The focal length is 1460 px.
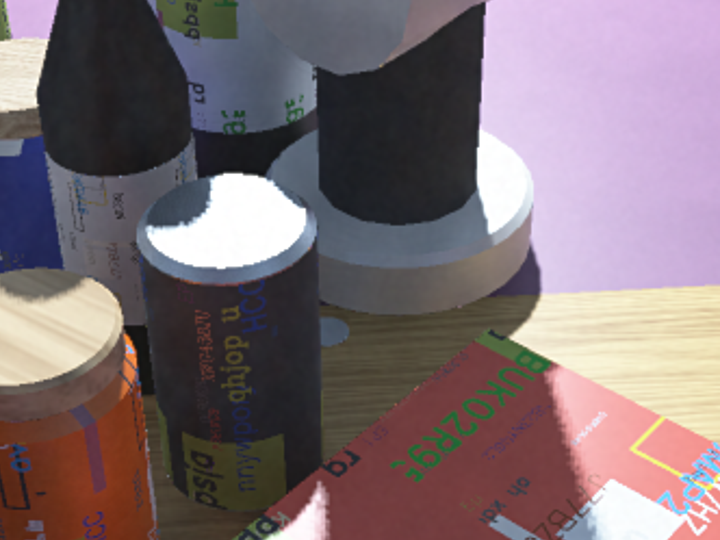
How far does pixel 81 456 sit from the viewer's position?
1.489 feet

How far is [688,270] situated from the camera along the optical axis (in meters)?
0.703

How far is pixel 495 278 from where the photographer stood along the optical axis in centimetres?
68.0

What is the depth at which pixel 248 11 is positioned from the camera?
69.0 centimetres

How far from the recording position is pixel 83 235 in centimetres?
58.5

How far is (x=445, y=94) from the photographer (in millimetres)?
638

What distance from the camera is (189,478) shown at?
57.1 centimetres

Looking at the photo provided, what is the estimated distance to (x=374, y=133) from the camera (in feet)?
2.118

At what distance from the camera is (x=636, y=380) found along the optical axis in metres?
0.640

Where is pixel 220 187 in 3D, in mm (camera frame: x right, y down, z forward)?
(-52, -31, 544)
